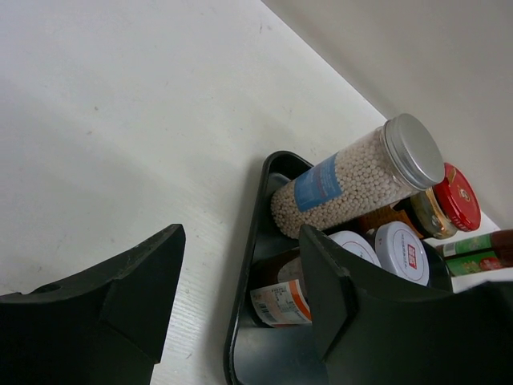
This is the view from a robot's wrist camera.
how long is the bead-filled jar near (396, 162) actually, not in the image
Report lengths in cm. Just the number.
15.4
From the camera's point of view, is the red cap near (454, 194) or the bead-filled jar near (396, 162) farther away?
red cap
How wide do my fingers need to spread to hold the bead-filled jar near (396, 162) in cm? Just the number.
5.5
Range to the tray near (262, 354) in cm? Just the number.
25.8
